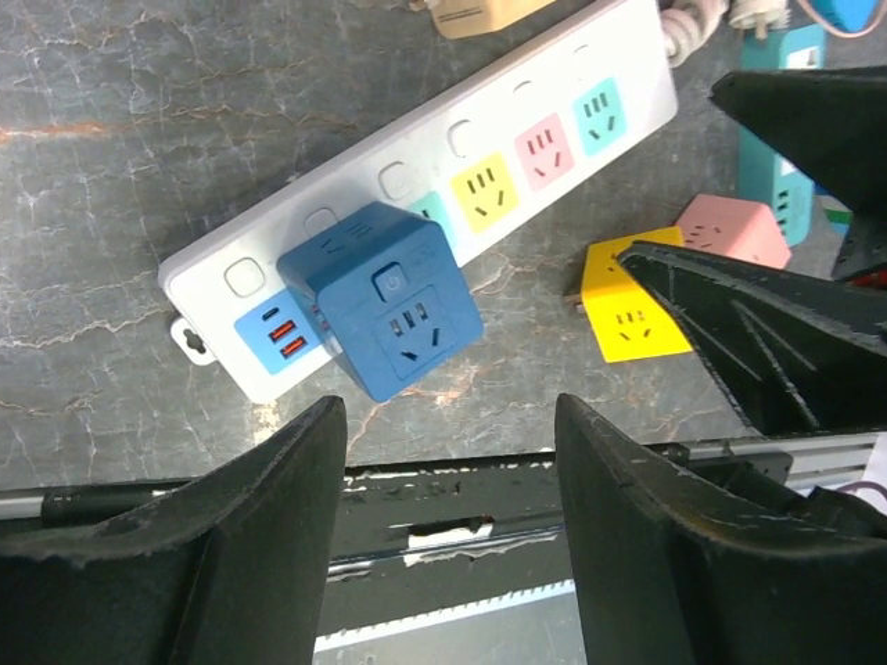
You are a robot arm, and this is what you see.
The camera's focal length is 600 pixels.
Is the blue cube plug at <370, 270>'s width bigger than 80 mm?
no
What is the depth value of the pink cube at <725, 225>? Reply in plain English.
It's about 405 mm away.
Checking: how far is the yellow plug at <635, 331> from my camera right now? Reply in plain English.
I'd say 368 mm.
